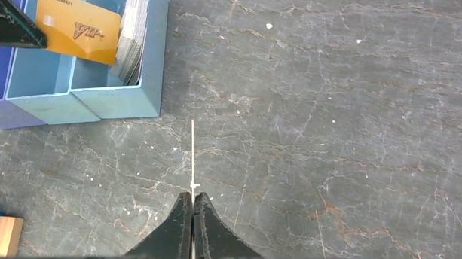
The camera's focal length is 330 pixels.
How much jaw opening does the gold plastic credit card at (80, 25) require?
0.052 meters
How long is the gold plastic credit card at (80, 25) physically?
0.077 meters
